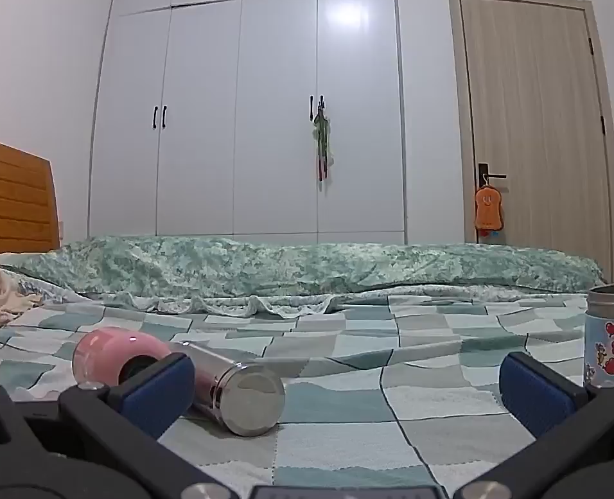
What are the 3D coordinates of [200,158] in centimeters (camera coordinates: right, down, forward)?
(-56.6, -47.3, 247.0)

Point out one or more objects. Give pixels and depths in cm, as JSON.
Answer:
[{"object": "door", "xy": [537, 118], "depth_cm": 229.7}, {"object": "steel bottle", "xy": [238, 385], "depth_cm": 36.8}, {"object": "pink cup", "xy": [116, 356], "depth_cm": 37.8}, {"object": "wardrobe", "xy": [254, 79], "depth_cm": 245.2}, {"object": "rolled green quilt", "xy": [299, 269], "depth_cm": 125.5}]

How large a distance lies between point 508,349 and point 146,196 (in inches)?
87.76

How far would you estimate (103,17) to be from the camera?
251.8cm

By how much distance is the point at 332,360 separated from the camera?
1.929ft

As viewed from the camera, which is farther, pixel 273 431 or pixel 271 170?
pixel 271 170

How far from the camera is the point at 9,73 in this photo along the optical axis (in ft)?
5.729

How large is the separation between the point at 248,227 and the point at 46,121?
118.6cm

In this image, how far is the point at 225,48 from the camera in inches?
97.41

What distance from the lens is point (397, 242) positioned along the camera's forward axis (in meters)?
2.355

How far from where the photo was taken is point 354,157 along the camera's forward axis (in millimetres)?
2388

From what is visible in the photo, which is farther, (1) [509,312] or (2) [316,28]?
(2) [316,28]

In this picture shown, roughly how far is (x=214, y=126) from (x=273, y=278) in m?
1.480

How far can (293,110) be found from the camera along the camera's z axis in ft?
7.957

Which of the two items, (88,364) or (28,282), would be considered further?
(28,282)

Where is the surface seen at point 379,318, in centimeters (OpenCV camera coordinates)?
(14.9, 14.3, 97.7)

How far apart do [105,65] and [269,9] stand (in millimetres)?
1036

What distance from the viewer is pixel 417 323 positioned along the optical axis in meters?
0.914
